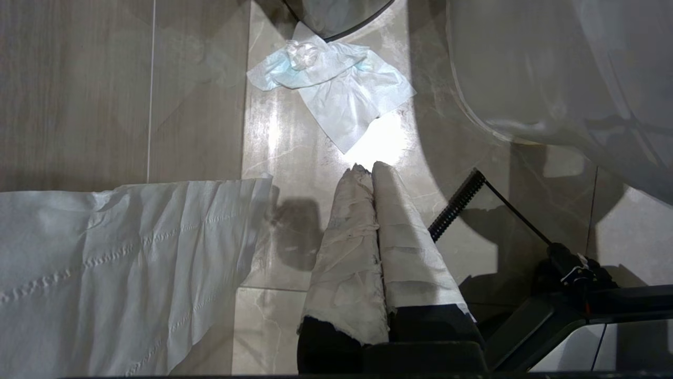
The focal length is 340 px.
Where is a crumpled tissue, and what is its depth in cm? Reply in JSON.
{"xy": [332, 84], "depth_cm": 57.2}
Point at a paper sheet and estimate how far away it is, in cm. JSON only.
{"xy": [105, 263], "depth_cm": 11.2}
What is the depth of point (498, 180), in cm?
58.7
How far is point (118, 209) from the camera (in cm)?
11.5
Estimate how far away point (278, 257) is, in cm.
57.2
